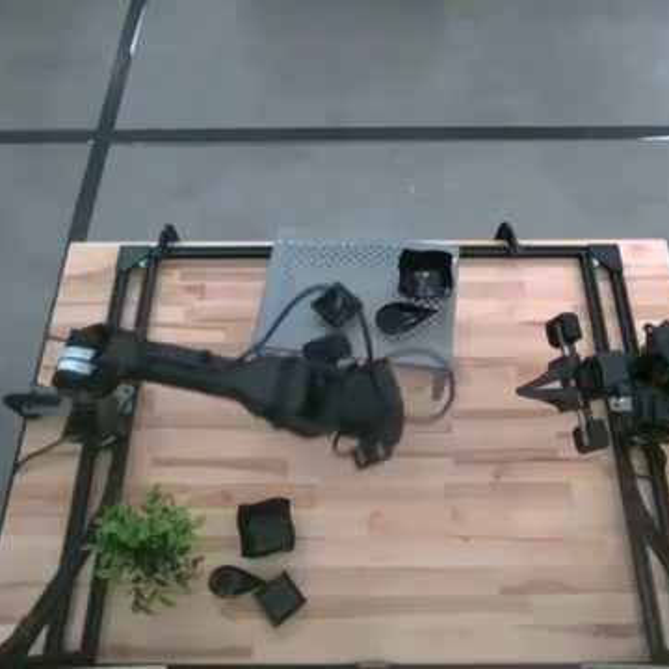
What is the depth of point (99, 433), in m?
0.908
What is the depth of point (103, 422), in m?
0.909
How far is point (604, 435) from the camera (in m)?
0.763
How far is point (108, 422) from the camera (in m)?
0.910
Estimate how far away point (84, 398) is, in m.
0.688
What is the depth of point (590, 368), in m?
0.789
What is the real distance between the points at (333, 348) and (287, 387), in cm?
16.8
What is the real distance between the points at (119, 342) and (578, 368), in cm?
57.9
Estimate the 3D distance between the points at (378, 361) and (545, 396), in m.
0.235
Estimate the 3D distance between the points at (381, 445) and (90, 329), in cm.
38.5
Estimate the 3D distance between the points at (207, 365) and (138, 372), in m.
0.073
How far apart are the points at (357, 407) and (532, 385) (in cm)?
28.1
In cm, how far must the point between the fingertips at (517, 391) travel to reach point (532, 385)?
2.1
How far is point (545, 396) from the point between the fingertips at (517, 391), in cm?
3.7
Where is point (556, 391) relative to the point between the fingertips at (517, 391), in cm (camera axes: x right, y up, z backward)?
5.0, 0.1, 0.9
